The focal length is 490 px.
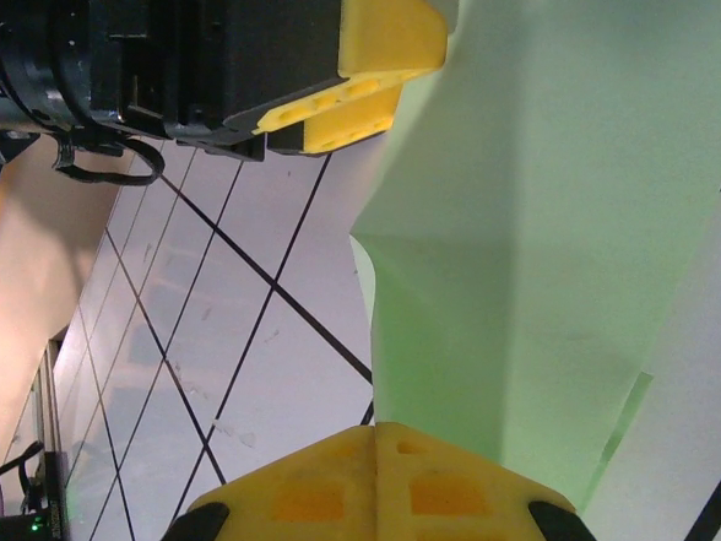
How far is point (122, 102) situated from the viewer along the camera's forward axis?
0.442ft

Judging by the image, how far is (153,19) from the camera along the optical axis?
13.3 centimetres

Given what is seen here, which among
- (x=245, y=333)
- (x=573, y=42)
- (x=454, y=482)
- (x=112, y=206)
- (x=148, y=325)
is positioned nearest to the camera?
(x=454, y=482)

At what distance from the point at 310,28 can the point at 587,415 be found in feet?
0.412

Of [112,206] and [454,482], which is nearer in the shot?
[454,482]

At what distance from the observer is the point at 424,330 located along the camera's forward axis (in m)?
0.165

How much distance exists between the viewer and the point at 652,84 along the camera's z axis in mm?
129

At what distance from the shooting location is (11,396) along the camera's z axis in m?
0.674

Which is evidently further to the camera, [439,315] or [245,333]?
[245,333]

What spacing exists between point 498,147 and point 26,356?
733 millimetres

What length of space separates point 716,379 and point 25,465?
62.3 cm

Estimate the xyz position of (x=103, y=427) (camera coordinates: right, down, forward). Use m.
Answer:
(-0.219, 0.134, 0.411)

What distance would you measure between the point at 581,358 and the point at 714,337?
0.030m

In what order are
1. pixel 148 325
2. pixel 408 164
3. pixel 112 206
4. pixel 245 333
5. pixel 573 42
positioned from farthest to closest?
pixel 112 206 → pixel 148 325 → pixel 245 333 → pixel 408 164 → pixel 573 42

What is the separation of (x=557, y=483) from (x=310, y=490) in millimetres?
84

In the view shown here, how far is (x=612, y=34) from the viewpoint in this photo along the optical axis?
0.139m

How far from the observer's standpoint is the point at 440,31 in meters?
0.147

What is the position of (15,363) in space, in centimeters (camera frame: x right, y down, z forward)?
(-47.4, 12.8, 66.2)

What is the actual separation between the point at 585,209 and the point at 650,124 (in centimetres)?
2.7

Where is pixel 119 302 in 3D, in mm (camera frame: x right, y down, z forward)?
(-231, 31, 463)

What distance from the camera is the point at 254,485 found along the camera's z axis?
2.71 inches

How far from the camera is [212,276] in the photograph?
317mm

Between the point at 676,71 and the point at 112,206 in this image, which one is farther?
the point at 112,206
